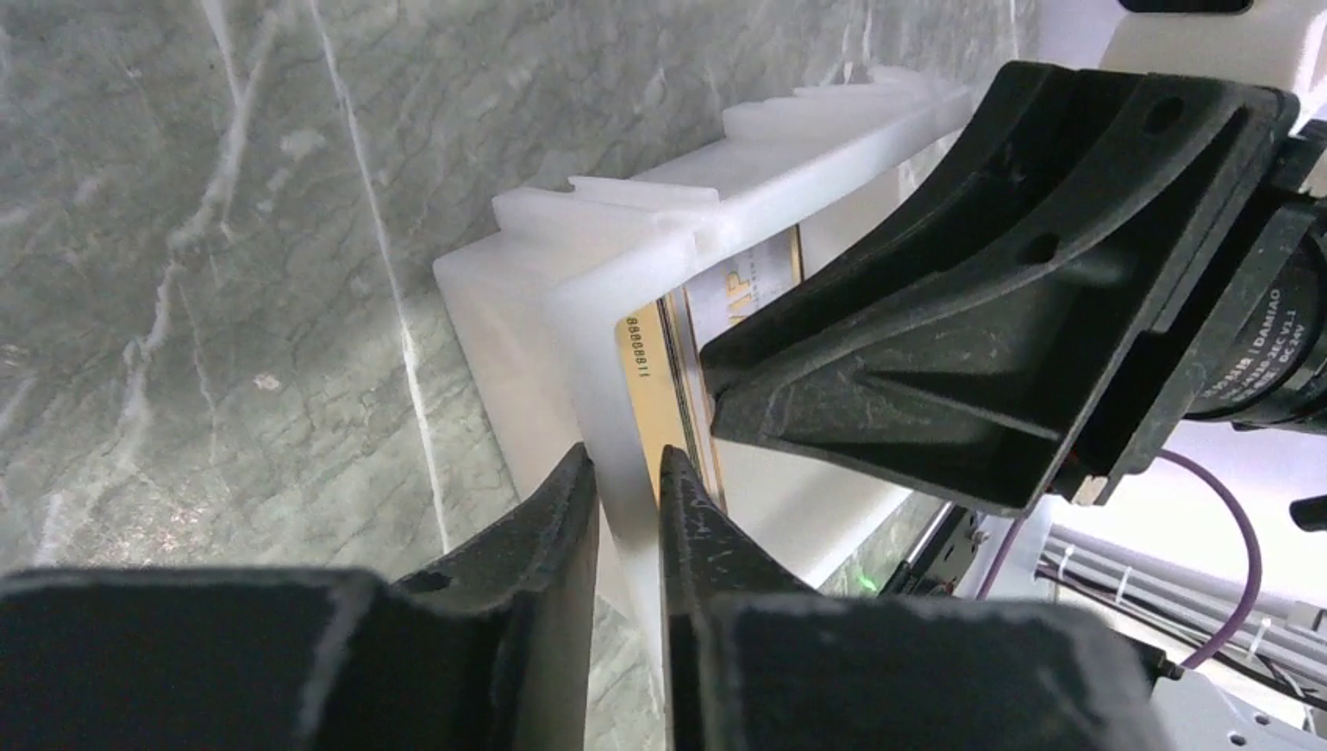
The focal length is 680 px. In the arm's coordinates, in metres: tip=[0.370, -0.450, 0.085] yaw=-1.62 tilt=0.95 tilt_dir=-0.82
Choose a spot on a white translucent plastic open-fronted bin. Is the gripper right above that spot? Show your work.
White translucent plastic open-fronted bin: pixel (545, 395)
Spot straight below the gripper: (537, 418)
Offset right in the picture ≈ -0.003 m
Offset up in the picture ≈ 0.009 m
Picture right, in the arm's axes = (cos(yaw), sin(yaw)) = (cos(-1.62), sin(-1.62)) = (-0.049, -0.999)
Picture up, in the arm's axes = (-sin(yaw), cos(yaw)) = (0.999, -0.049)
Move = offset right × picture right + offset up × picture up = -0.003 × (-0.049, -0.999) + 0.009 × (0.999, -0.049) = (0.009, 0.003) m
New position = tip + move = (0.370, -0.450) + (0.009, 0.003) = (0.379, -0.447) m
Length of the move = √(0.009² + 0.003²) = 0.009 m
Lined up (within 0.02 m)? 0.009 < 0.02, so yes
